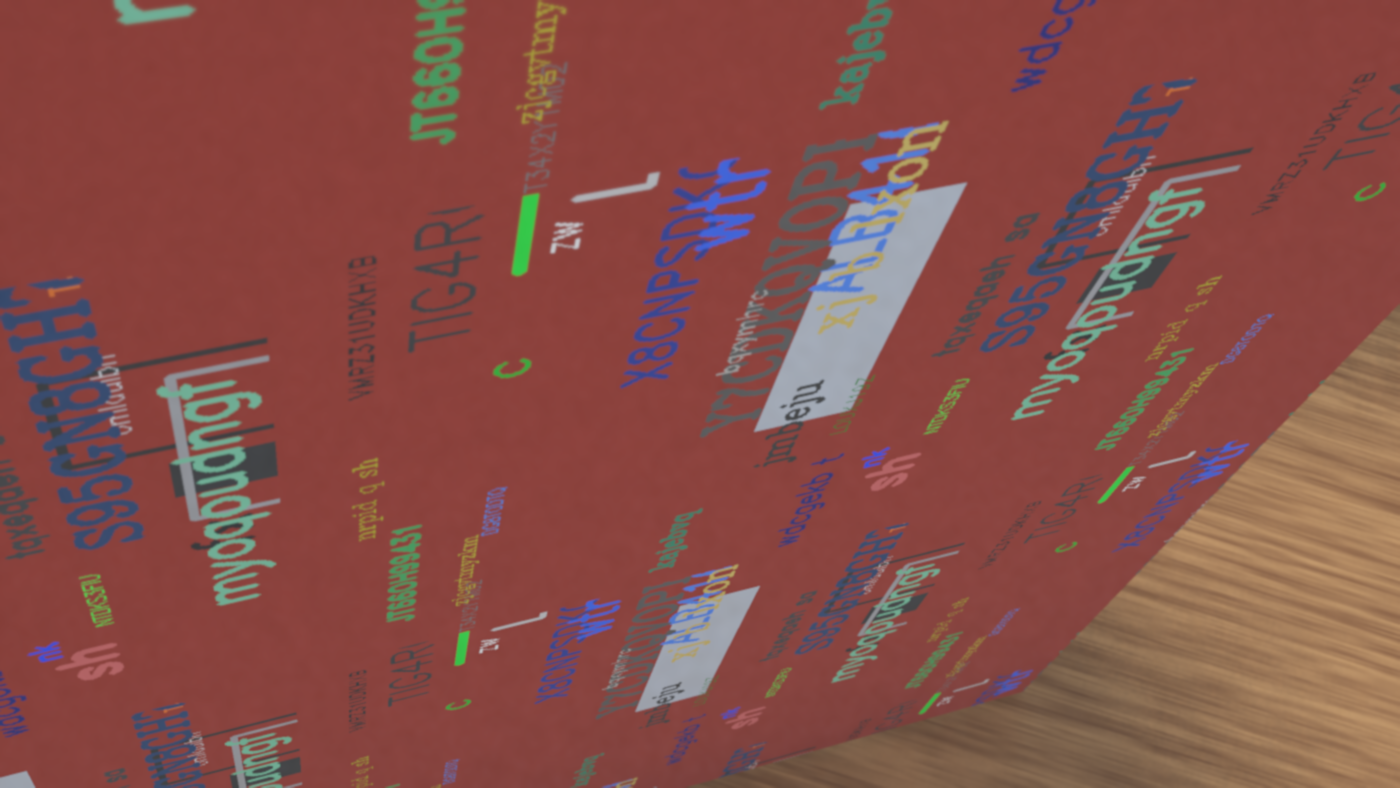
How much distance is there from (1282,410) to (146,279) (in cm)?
17.2

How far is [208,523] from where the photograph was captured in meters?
0.18

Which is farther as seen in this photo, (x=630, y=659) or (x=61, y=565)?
(x=630, y=659)

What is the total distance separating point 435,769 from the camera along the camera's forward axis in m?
0.28

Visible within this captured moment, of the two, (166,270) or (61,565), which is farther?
(61,565)

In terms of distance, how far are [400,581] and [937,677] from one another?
0.15 m

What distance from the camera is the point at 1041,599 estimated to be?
304 mm

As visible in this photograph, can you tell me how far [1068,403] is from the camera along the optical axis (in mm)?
225

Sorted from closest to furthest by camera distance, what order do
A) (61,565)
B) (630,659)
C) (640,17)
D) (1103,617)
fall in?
(640,17), (61,565), (630,659), (1103,617)

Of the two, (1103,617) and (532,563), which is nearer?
(532,563)

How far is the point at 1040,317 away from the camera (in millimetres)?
199

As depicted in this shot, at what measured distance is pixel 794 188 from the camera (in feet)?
0.51

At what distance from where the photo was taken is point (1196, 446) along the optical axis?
25.7 cm

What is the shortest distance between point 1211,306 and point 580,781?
5.88 inches

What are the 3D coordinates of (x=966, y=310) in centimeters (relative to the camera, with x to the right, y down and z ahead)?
(2.8, -0.9, 19.1)

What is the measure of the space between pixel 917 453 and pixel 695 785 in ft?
0.46

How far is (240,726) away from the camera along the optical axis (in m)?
0.23

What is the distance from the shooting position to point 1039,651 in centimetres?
33.6

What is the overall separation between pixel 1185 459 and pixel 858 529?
5.3 centimetres

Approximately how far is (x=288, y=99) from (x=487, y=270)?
3.2 cm

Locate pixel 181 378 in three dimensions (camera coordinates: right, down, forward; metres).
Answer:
(-0.043, -0.001, 0.152)

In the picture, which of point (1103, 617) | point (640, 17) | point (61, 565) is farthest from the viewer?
point (1103, 617)

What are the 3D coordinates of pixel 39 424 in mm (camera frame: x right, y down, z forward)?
(-55, 3, 151)
